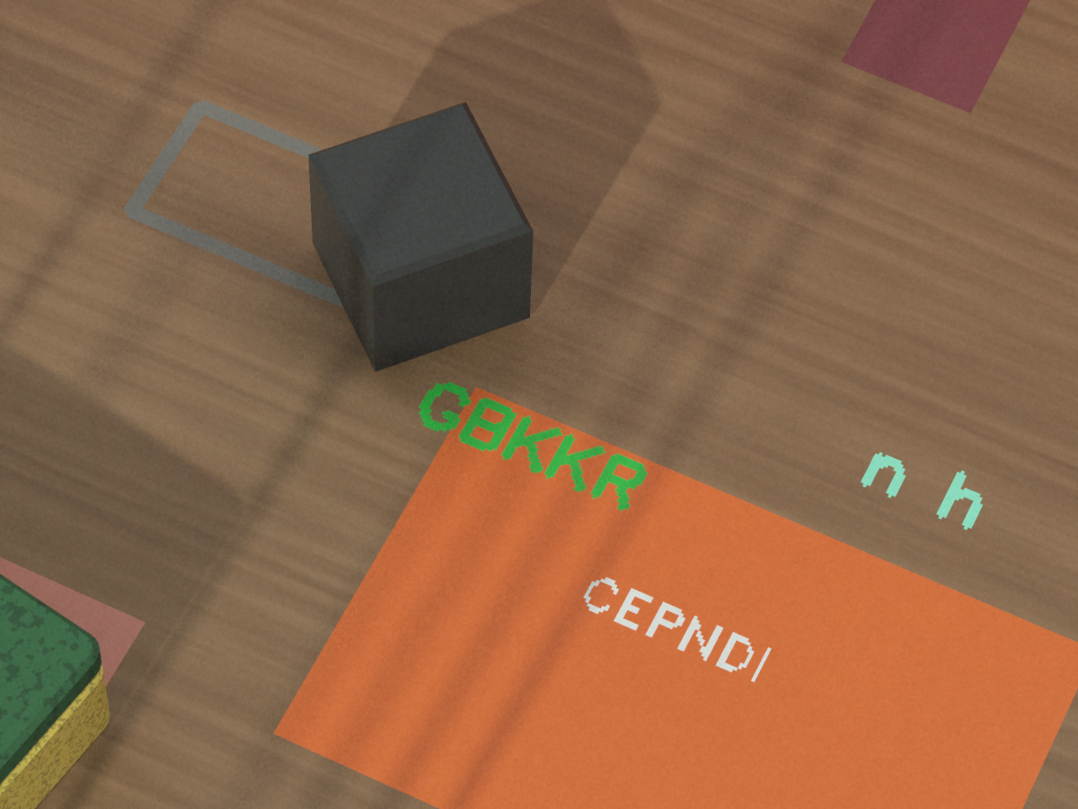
Operator: Let me know the depth of the spot at (380,153).
Robot: Roughly 61.8cm
Operator: What's the distance to the cube at (420,235) from the camera position?
Robot: Roughly 61.0cm
Operator: How far does the spot at (10,788) lie from the point of view of this shot?
Robot: Roughly 57.1cm
Operator: please estimate depth for the spot at (67,287)
Robot: Roughly 63.7cm
Operator: Give me the range from the camera to the spot at (1009,739).
Robot: Roughly 59.6cm
